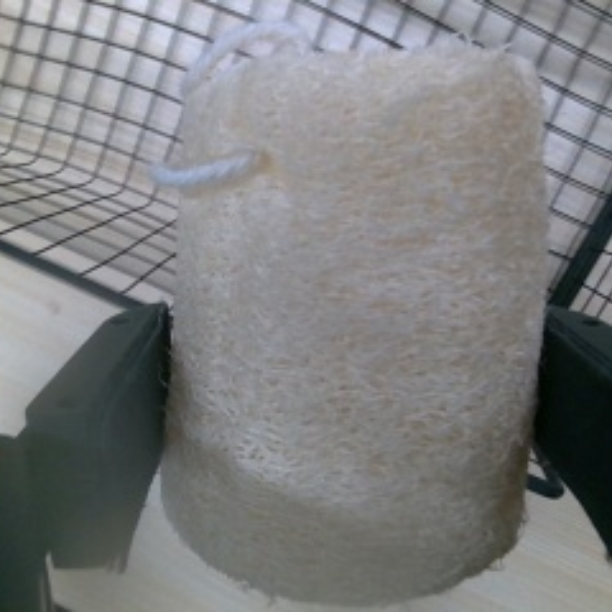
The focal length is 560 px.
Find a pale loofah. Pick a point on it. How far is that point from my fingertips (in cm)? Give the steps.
Where the fingertips would meet: at (341, 337), depth ≈ 11.2 cm
Pale loofah: at (360, 297), depth ≈ 7.0 cm
Forward = object depth - fingertip depth = 7.0 - 11.2 = -4.2 cm
Right of the fingertips ≈ -0.1 cm
Down from the fingertips ≈ -0.8 cm
Straight-line distance = √(forward² + right² + down²) = √((-4.2)² + (-0.1)² + (-0.8)²) = 4.3 cm
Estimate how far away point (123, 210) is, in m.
0.230
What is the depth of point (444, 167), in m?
0.068
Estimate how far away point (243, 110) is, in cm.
7.0
